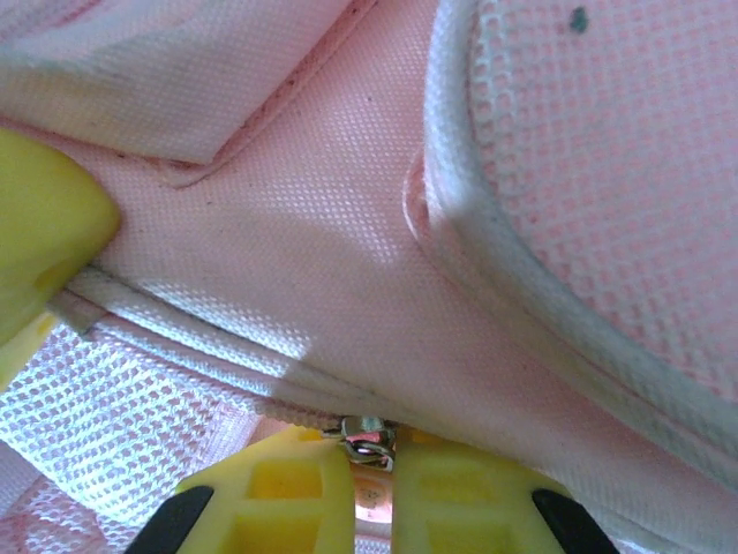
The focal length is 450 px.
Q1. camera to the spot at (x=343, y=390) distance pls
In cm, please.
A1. approx. 7.2 centimetres

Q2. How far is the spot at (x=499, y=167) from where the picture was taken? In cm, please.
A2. approx. 6.0 centimetres

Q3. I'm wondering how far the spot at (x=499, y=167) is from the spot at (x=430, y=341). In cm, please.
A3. approx. 2.8 centimetres

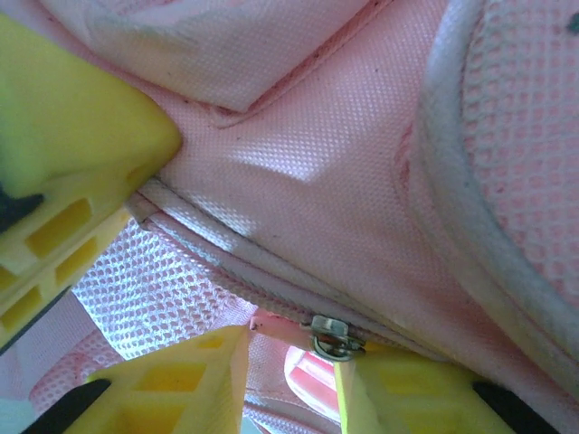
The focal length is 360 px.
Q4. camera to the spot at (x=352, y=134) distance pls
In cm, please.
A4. approx. 7.2 centimetres

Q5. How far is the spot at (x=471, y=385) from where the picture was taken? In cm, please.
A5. approx. 6.3 centimetres

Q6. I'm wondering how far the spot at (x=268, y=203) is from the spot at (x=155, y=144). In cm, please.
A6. approx. 2.5 centimetres

